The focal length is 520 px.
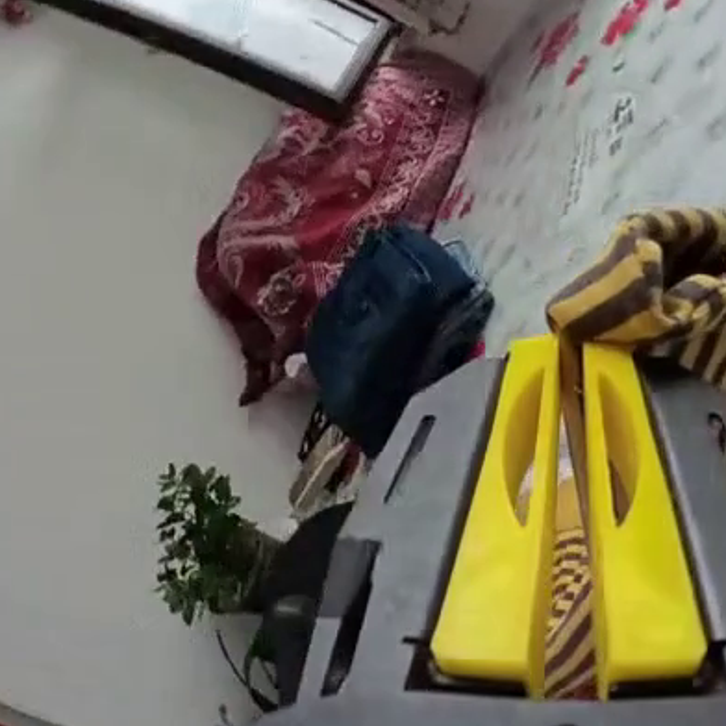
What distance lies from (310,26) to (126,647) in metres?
2.175

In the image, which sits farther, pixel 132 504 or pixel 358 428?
pixel 132 504

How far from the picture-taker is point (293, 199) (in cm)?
160.9

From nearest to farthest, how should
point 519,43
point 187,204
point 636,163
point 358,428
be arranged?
point 636,163, point 358,428, point 519,43, point 187,204

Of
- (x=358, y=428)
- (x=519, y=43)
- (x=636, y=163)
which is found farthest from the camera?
(x=519, y=43)

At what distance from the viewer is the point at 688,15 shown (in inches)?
21.97

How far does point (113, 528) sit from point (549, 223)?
5.311 ft

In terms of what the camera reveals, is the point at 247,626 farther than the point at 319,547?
Yes

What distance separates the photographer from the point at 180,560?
4.413 ft

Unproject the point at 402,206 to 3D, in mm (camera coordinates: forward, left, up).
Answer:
(1542, -104, 468)

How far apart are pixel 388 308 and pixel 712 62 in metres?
0.627

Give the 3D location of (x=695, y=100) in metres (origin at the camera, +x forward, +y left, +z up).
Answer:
(0.479, -0.371, 0.321)

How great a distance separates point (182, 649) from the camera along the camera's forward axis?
1556 millimetres

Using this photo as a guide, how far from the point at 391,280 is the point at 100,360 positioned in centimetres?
130.6

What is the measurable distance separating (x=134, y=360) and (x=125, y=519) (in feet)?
1.705

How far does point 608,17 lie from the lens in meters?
0.855

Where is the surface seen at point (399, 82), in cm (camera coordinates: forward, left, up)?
(169.3, -7.2, 97.4)

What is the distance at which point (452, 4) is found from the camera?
1.439 meters

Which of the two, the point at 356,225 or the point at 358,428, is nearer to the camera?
the point at 358,428

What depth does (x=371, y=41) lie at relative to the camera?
1.736 m

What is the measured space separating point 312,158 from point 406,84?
434mm

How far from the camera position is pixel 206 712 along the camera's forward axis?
1.491m

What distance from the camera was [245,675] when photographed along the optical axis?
1461mm
